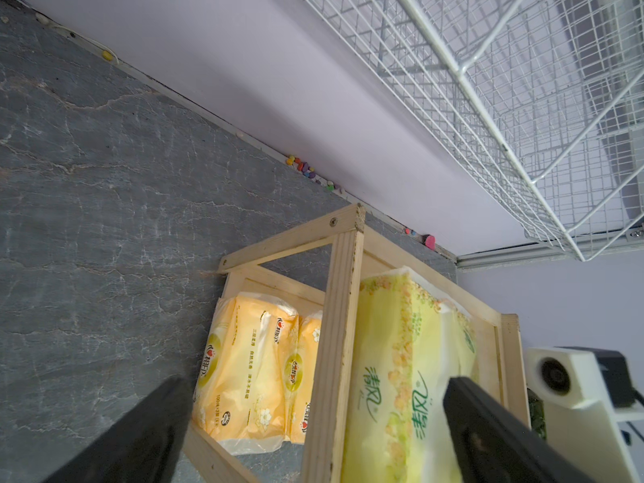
How far back from the lens is the point at (145, 139) (millimetres)? 308 mm
Compute the norm of the vector from the point at (431, 162) to the point at (29, 84). Measure in millimetres. 519 mm
Which is further into the scene, the point at (160, 169) or the point at (431, 162)? the point at (431, 162)
What distance is there between the point at (160, 169) and the point at (631, 116) (millimetres)? 533 mm
Report the depth value at the point at (425, 415). Measure in millimetres. 150 mm
How far off is the point at (211, 431) from whoever took this picture (millimetres)? 244 mm
